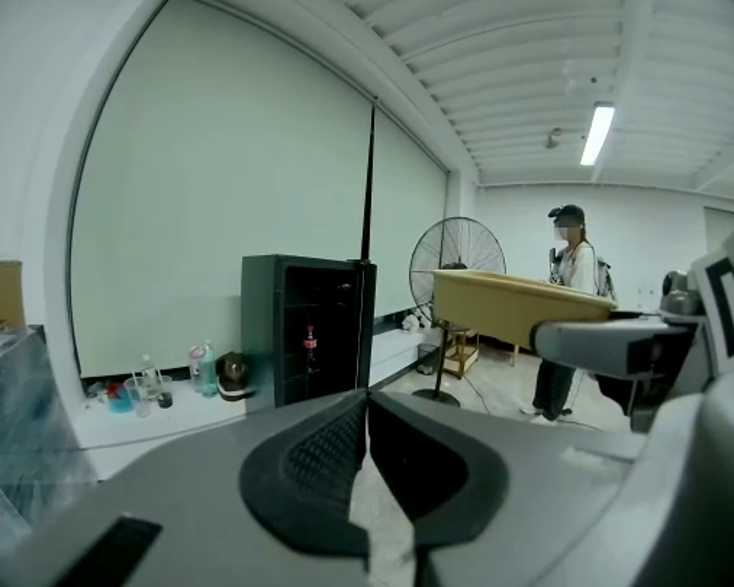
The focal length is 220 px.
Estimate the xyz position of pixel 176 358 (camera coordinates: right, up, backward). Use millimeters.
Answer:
(-896, -319, -814)

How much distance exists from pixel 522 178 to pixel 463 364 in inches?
118.09

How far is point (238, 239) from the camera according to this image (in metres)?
0.99

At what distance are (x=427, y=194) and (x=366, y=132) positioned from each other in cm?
114.3

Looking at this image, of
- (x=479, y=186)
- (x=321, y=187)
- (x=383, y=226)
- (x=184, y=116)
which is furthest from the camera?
(x=479, y=186)

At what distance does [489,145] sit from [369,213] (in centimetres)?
229.2

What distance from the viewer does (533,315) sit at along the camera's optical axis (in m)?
0.13

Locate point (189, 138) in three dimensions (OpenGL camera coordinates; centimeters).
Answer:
(-83.3, 72.6, -71.0)

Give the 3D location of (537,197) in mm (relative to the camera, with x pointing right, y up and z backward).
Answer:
(2645, 1450, -2727)

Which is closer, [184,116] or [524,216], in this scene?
[184,116]

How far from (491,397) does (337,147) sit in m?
2.35

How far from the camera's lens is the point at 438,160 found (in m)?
2.58

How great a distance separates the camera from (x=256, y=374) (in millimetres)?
795

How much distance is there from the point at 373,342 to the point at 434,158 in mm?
2412

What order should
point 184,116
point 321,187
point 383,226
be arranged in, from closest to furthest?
point 184,116 → point 321,187 → point 383,226

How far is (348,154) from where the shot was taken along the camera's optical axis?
1460 mm

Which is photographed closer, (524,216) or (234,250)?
(234,250)

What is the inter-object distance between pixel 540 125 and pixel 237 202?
311.7cm

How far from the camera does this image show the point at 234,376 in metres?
0.95

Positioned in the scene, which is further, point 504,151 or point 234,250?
point 504,151

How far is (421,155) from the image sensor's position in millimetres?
2262

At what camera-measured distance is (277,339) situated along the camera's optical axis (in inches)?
25.56

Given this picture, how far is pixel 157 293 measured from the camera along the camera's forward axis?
2.414 feet
